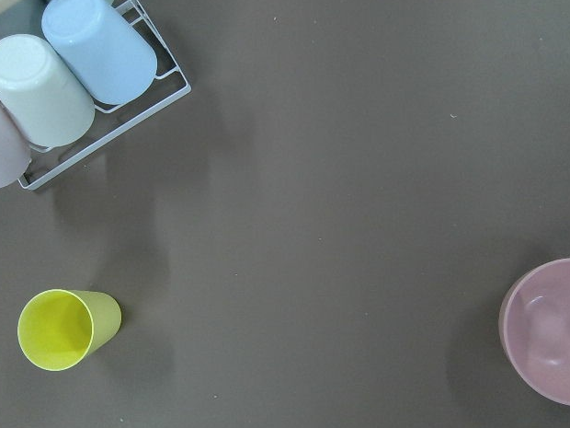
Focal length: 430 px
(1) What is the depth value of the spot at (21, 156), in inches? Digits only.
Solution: 15.4
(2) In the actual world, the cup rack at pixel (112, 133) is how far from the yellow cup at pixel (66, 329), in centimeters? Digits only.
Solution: 21.7
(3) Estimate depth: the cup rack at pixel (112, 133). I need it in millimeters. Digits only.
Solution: 480
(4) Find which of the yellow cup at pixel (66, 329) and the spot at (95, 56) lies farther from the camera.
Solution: yellow cup at pixel (66, 329)
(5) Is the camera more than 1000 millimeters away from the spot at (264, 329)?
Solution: Nope.
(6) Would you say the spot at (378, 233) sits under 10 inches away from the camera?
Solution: Nope.
